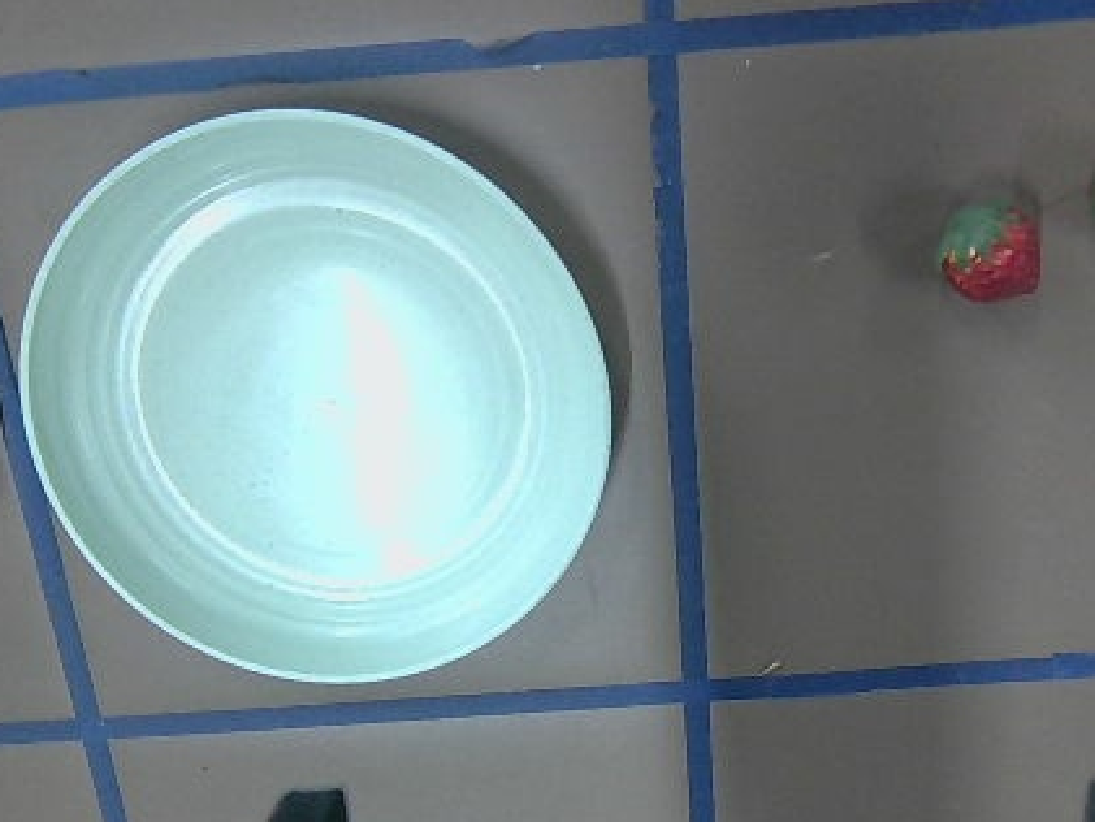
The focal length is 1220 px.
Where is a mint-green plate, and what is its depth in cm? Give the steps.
Pixel: (321, 401)
Endpoints: (24, 395), (607, 395)
Apparent size = 607 - 24 = 583 px
Real size ~ 19.6 cm
Depth = focal length * real size / apparent size = 1220 * 19.6 / 583 = 41.0 cm
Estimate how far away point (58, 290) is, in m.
0.396
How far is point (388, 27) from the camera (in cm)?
38.8
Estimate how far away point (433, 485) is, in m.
0.434
